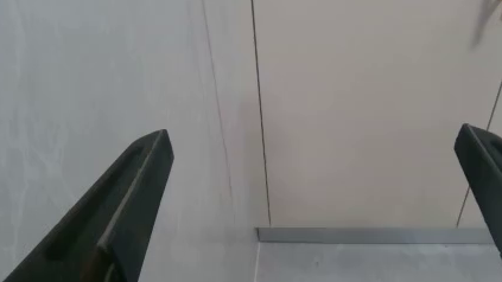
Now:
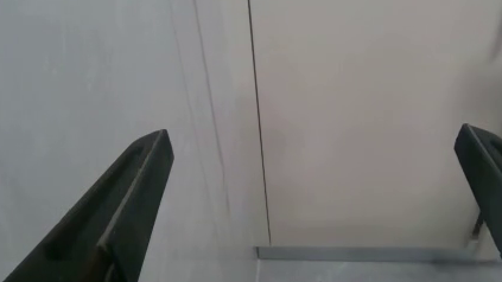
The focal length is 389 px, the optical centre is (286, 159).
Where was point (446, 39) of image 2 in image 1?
[431, 28]
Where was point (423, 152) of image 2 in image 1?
[412, 135]
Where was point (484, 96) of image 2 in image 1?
[468, 81]
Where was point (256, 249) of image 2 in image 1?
[257, 230]
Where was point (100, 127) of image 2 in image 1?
[134, 81]
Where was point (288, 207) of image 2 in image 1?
[288, 189]
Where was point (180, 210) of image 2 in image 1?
[192, 170]
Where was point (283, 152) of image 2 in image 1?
[282, 135]
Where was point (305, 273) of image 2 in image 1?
[304, 255]
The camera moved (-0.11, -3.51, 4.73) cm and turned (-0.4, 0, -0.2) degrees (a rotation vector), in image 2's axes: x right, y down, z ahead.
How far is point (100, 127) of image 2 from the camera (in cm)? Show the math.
In image 1: (134, 81)
Lens distortion: small
With the camera's turn undone = (134, 81) rotated by (0.4, 0, 0.2) degrees = (134, 78)
Disparity in y = 78 − 127 = -49 px
Pixels from centre = 78 − 159 = -81 px
Depth = (focal length × move down − pixels from centre × move ahead) / disparity = (389 × (-3.51) − (-81) × 4.73) / (-49) = (-1365.39 − (-383.13)) / (-49) = -982.26 / (-49) = 20.0 cm
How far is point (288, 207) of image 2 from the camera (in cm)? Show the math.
In image 1: (288, 189)
Lens distortion: small
With the camera's turn undone = (288, 189) rotated by (0.4, 0, 0.2) degrees = (288, 186)
Disparity in y = 186 − 207 = -21 px
Pixels from centre = 186 − 159 = 27 px
Depth = (focal length × move down − pixels from centre × move ahead) / disparity = (389 × (-3.51) − 27 × 4.73) / (-21) = (-1365.39 − 127.71) / (-21) = -1493.1 / (-21) = 71.1 cm
